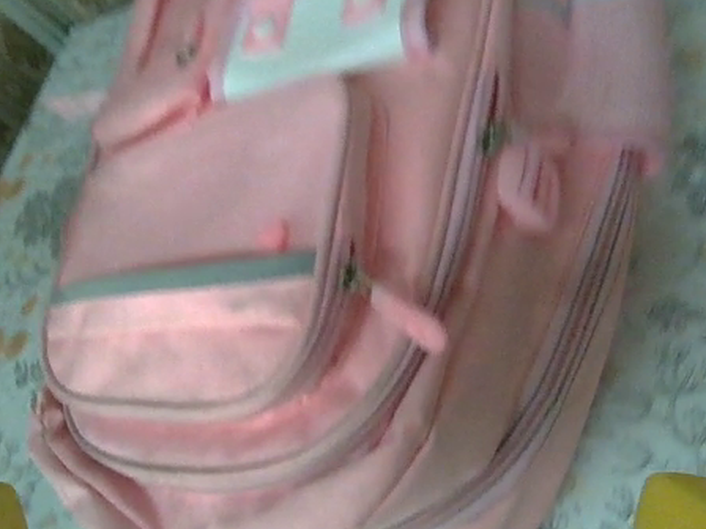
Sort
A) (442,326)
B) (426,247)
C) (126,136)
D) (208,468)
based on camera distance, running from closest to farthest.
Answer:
1. (442,326)
2. (426,247)
3. (208,468)
4. (126,136)

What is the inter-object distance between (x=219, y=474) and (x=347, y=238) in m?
0.109

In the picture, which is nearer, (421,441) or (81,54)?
(421,441)

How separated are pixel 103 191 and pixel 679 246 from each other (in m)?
0.301

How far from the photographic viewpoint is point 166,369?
25.3 cm

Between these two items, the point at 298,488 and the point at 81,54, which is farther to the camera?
the point at 81,54

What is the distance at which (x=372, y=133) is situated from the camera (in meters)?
0.244

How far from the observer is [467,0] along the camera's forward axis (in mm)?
265

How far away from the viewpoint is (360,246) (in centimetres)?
22.6

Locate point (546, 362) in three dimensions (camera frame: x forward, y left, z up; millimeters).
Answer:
(239, -74, -38)

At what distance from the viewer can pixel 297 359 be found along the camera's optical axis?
21.4cm

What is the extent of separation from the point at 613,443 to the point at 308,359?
150mm

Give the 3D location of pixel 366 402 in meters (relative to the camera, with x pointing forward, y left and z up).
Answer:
(0.212, -0.004, -0.048)

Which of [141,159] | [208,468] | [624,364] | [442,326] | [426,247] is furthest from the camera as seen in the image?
[141,159]

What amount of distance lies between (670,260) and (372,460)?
0.598 ft

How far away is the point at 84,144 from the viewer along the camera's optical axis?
2.085 feet

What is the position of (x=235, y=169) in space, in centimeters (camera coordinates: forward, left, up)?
(27.3, 5.3, 4.2)

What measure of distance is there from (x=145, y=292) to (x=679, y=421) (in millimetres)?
233

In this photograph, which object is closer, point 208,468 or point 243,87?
point 208,468

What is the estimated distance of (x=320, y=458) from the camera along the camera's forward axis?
0.215 m

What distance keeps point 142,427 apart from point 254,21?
8.21 inches

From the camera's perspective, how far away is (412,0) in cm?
25.9

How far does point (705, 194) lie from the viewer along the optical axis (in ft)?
0.993
